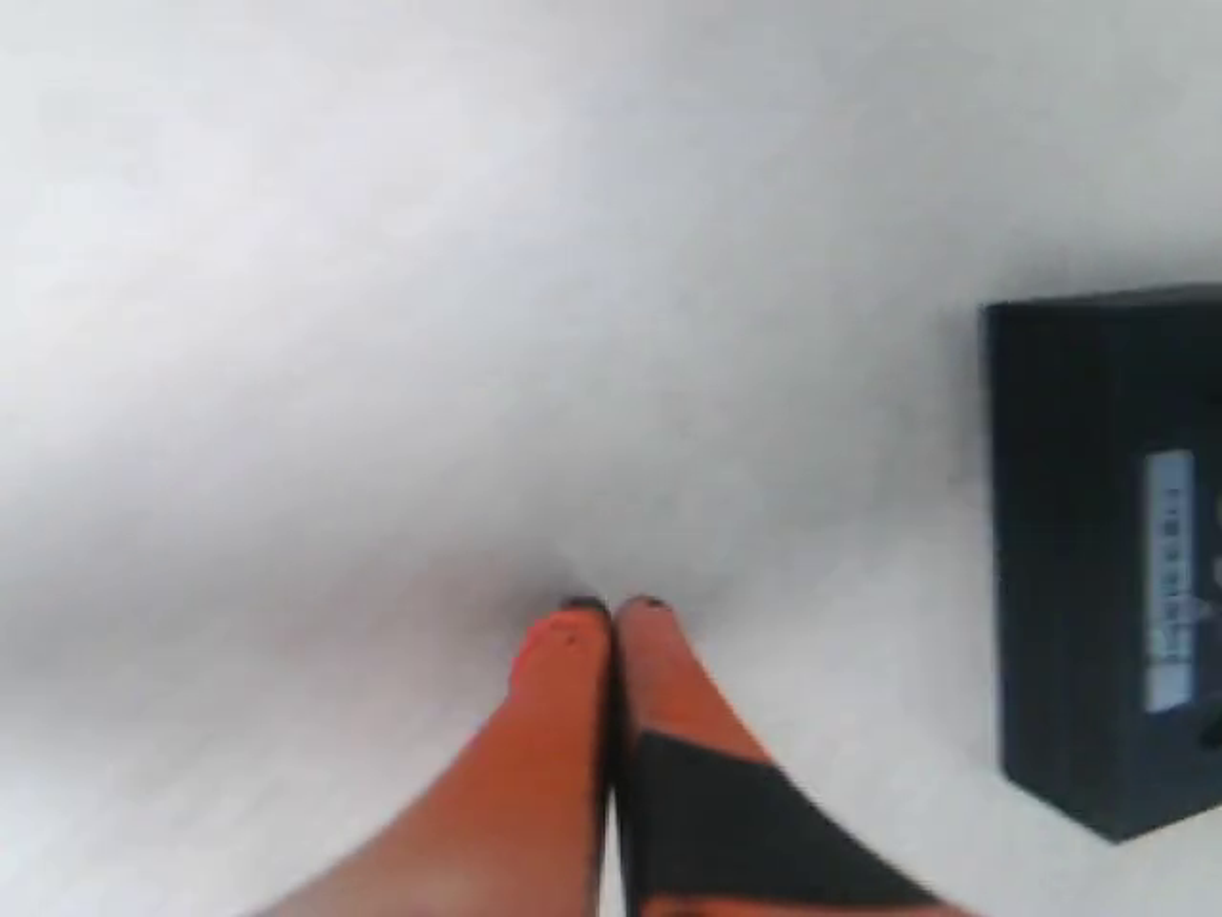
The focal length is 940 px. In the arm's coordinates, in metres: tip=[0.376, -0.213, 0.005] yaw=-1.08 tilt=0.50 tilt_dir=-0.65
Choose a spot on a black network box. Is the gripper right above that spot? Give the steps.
Black network box: at (1117, 554)
Where the gripper would land: (565, 620)
Offset right in the image ~ 0.073 m
Offset up in the image ~ 0.009 m
Image right, in the arm's axes = (cos(yaw), sin(yaw)) = (cos(-1.08), sin(-1.08)) = (0.471, -0.882)
Image up, in the arm's axes = (-sin(yaw), cos(yaw)) = (0.882, 0.471)
Move = offset right * image right + offset up * image up = 0.073 * (0.471, -0.882) + 0.009 * (0.882, 0.471) = (0.042, -0.060) m
Target = tip + move = (0.376, -0.213) + (0.042, -0.060) = (0.418, -0.273) m
Distance to move = sqrt(0.042**2 + (-0.060)**2) = 0.073 m
Lined up (within 0.02 m)? 0.073 >= 0.02, so no
